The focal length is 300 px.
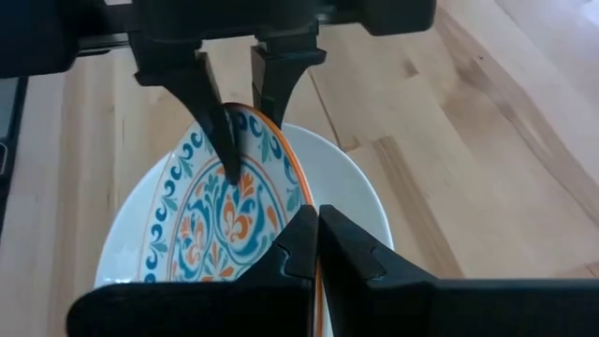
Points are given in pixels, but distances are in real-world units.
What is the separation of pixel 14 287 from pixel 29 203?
86mm

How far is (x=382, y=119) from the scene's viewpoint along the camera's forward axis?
0.251m

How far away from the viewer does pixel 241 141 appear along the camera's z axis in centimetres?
15.9

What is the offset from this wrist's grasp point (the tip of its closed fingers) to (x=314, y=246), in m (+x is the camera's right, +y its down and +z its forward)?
(-0.007, 0.001, -0.035)

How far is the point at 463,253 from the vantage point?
19.7 centimetres

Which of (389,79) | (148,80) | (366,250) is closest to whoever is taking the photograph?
(366,250)

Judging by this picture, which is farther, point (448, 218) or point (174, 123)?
point (174, 123)

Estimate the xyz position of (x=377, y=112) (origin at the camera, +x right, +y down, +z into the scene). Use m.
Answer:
(0.066, -0.044, 0.254)

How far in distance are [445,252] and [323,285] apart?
5.54 inches

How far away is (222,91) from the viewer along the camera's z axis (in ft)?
1.021

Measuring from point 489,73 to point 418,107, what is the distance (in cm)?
6.1

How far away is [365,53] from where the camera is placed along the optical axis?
0.923 feet

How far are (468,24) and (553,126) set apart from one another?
0.370 ft

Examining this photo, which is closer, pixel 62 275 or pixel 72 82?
pixel 62 275

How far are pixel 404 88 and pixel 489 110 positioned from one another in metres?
0.065

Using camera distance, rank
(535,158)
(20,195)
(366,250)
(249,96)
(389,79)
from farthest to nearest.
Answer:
(20,195)
(249,96)
(389,79)
(535,158)
(366,250)

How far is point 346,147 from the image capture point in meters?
0.249

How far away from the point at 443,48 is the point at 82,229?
0.369 meters

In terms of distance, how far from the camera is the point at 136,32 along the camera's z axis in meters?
0.126

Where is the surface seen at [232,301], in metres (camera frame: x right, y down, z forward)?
(-0.007, 0.015, 0.035)

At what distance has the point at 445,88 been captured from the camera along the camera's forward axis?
0.809ft

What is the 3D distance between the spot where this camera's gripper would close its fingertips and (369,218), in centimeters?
10.6

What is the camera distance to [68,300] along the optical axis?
0.263 meters

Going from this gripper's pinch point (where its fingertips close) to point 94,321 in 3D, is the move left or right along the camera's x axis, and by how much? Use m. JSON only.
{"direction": "left", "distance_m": 0.034}

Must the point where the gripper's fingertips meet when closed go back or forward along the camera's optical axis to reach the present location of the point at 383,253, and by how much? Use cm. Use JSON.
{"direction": "back", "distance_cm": 3.9}

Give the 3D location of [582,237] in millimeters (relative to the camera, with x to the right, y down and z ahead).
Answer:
(172, 43, 183)

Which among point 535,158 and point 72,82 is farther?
point 72,82
